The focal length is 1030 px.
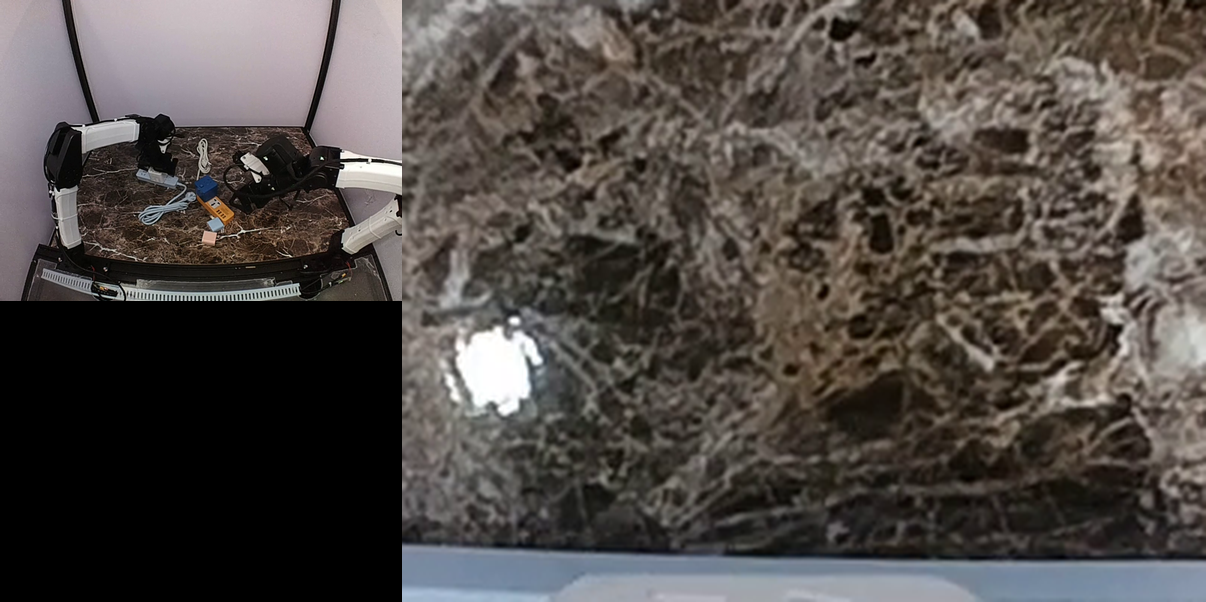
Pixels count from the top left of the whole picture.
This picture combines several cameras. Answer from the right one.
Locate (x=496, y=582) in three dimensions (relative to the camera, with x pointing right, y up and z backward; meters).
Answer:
(-0.043, -0.038, -0.135)

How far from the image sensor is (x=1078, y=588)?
0.132 m

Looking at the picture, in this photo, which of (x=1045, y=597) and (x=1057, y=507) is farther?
(x=1057, y=507)

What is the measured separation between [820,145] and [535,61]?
0.046m

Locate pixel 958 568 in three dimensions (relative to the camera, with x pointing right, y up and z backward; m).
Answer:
(0.022, -0.038, -0.143)

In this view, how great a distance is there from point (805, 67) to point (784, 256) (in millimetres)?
28

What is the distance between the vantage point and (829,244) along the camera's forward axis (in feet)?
0.498

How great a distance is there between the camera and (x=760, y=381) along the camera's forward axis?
0.153 meters

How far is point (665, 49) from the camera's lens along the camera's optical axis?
6.00 inches

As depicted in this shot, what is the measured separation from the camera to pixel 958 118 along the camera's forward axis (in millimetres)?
150

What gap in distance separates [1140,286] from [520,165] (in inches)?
3.77

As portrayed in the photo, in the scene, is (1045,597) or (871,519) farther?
(871,519)

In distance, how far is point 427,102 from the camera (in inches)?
6.12

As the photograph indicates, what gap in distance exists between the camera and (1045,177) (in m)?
0.149

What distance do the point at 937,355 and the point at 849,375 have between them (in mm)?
13

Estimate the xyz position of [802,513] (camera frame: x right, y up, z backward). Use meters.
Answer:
(0.000, -0.032, -0.154)

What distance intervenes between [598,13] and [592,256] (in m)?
0.037

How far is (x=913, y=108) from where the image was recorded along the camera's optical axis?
150 mm

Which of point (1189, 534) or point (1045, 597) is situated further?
point (1189, 534)

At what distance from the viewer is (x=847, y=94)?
0.151 m

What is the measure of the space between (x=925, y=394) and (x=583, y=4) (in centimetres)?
7.9
